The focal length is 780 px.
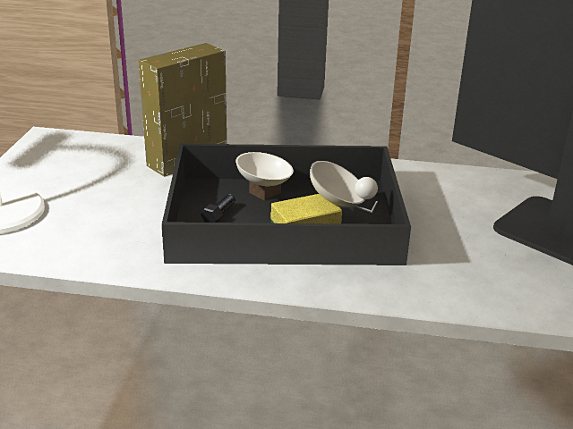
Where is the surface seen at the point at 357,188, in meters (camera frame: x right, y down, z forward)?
(0.125, -0.046, 1.371)

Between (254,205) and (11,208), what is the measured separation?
0.434m

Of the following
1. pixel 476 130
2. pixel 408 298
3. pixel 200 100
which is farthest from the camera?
pixel 200 100

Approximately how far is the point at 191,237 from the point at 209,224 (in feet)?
0.127

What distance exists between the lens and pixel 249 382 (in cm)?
201.1

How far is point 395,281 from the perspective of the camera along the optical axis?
1.259m

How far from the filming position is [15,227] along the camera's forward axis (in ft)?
4.440

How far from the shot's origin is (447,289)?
1.243 m

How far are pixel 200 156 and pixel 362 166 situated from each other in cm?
31.6

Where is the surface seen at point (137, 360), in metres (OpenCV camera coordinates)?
(-0.394, 0.387, 2.072)

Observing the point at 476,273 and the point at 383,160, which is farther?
the point at 383,160

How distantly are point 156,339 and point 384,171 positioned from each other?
95.0 cm

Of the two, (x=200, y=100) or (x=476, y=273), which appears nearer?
(x=476, y=273)

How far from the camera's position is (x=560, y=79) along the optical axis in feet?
4.231

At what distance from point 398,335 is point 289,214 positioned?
953 mm

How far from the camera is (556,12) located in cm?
125.4

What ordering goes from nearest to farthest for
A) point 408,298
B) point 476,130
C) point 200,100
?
point 408,298
point 476,130
point 200,100

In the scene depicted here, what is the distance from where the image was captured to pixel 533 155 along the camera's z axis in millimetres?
1376

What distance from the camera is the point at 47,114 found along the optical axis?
2.451m

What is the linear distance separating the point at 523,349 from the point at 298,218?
3.561 ft

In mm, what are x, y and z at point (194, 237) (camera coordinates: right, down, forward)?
(-148, 37, 1262)

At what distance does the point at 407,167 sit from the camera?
5.271 feet

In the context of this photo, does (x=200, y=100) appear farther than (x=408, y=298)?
Yes
